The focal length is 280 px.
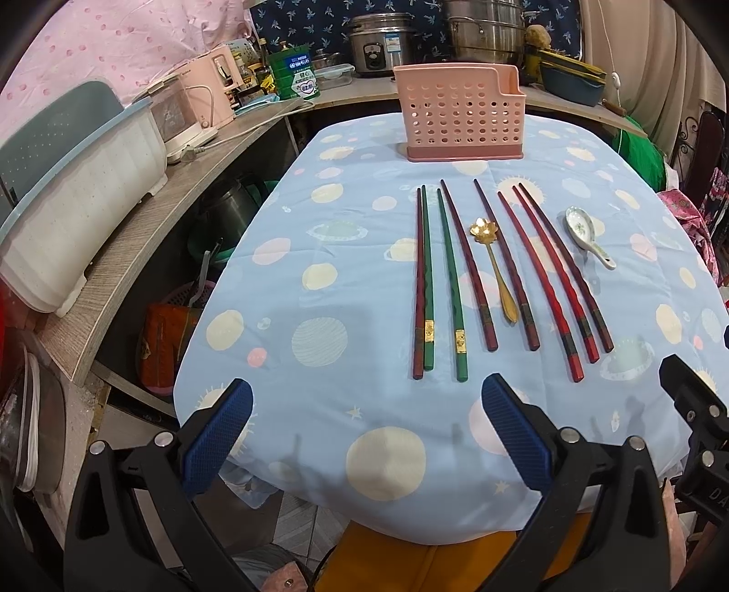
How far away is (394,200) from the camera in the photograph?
0.33 m

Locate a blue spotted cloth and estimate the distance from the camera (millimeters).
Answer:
[318, 254], 291 millimeters

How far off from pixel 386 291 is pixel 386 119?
0.49 meters

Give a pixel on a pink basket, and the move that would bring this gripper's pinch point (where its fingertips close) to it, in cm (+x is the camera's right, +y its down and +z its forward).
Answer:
(460, 114), offset (13.1, -28.3, 17.8)

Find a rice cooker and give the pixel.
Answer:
(381, 44)

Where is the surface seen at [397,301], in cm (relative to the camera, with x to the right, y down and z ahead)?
(2.8, 0.5, 23.6)

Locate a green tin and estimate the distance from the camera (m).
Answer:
(296, 75), 0.596 m

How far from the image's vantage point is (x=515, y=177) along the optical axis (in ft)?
1.04

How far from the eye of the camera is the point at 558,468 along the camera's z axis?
5.2 cm

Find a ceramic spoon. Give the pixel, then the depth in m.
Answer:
(587, 234), 0.235 m

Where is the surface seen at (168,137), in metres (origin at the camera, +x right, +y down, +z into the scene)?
(-0.480, -0.385, 0.475)

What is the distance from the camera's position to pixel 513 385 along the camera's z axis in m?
0.17

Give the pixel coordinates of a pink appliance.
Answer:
[217,86]

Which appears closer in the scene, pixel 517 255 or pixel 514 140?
pixel 517 255

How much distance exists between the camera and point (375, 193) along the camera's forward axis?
34.4cm

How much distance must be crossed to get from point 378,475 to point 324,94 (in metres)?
0.91

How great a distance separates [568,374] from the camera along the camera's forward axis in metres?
0.16

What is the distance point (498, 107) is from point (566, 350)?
0.33 m

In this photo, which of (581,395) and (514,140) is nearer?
(581,395)

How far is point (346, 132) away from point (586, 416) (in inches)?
24.05

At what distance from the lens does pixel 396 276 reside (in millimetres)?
254

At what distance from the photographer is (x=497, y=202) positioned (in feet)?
0.96
